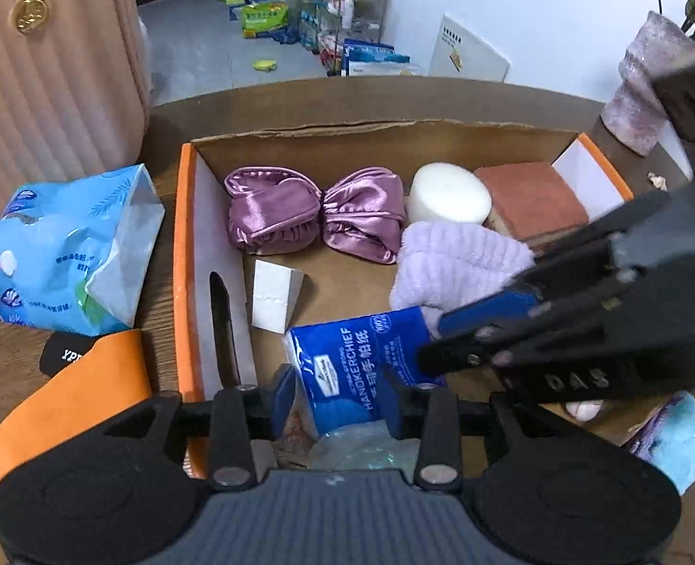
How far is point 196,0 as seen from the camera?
98.99 inches

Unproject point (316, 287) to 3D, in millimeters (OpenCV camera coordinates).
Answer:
(-19, 3, 219)

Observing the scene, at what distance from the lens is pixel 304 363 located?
0.153 m

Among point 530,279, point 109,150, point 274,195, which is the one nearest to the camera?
point 530,279

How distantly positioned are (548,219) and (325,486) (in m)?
0.249

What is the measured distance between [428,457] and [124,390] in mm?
171

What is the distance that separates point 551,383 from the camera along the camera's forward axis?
0.093 m

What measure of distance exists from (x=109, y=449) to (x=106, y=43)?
0.236 metres

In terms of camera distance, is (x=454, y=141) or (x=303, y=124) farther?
(x=303, y=124)

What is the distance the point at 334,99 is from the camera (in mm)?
331

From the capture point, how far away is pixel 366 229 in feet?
0.677

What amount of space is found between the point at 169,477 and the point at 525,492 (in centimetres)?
6.5

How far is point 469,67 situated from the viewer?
101.2 cm

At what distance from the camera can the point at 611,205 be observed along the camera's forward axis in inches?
9.29

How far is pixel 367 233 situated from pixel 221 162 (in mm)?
98

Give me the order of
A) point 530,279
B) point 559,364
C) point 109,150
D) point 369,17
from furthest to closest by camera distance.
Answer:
1. point 369,17
2. point 109,150
3. point 530,279
4. point 559,364

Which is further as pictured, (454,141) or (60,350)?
(454,141)

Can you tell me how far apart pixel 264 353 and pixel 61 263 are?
0.132m

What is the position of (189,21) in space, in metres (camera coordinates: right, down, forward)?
(-1.304, -2.193, 2.156)

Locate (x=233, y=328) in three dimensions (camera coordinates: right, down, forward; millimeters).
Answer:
(-57, 23, 170)

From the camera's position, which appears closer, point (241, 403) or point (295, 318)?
point (241, 403)

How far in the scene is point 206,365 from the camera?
0.430 feet

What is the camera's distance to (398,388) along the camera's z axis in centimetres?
10.8
